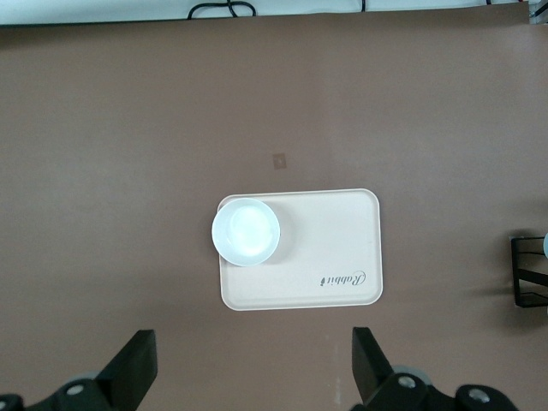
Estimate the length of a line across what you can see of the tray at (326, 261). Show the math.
Actual size ≈ 22.0 cm
Edges: (297, 192), (302, 308)
Size in the image = √((302 − 297)² + (308 − 192)²) = 116 px
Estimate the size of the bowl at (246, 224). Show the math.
Actual size ≈ 12.0 cm
Edges: (211, 232), (279, 232)
Size in the image = 279 − 211 = 68 px
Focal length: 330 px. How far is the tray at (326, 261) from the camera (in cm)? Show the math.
Distance = focal length × actual size / size in the image = 330 × 22.0 / 116 = 62.6 cm
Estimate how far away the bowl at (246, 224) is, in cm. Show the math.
Distance = focal length × actual size / size in the image = 330 × 12.0 / 68 = 58.2 cm
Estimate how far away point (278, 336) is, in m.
0.63
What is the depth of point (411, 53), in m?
0.63
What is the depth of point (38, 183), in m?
0.64
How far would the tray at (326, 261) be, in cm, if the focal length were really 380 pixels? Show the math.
Distance = focal length × actual size / size in the image = 380 × 22.0 / 116 = 72.1 cm
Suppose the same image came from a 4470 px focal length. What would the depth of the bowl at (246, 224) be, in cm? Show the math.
Distance = focal length × actual size / size in the image = 4470 × 12.0 / 68 = 788.8 cm
